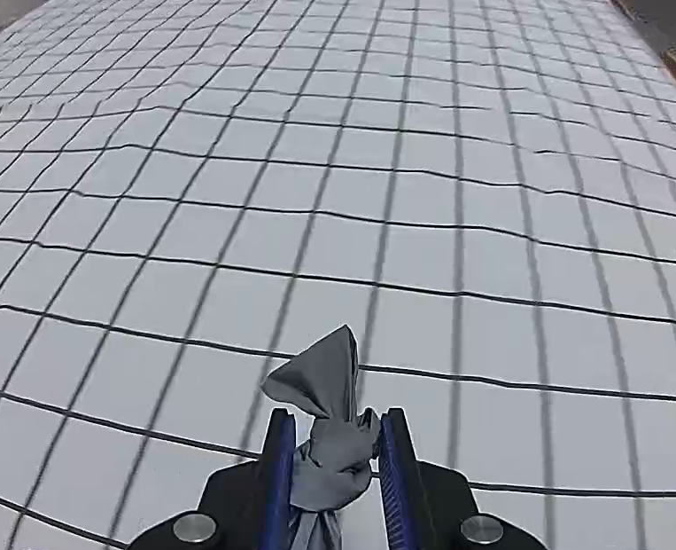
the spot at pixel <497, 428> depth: 0.205 m
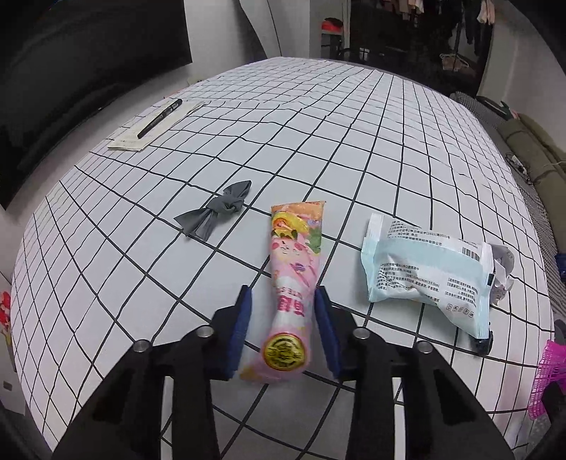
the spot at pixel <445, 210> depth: 0.180 m
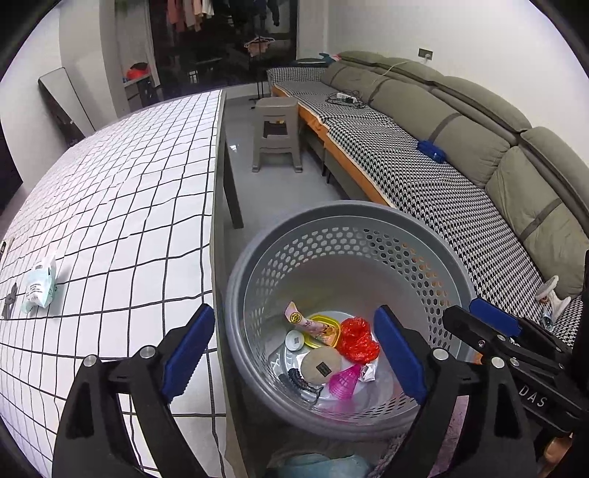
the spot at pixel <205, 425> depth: 0.101 m
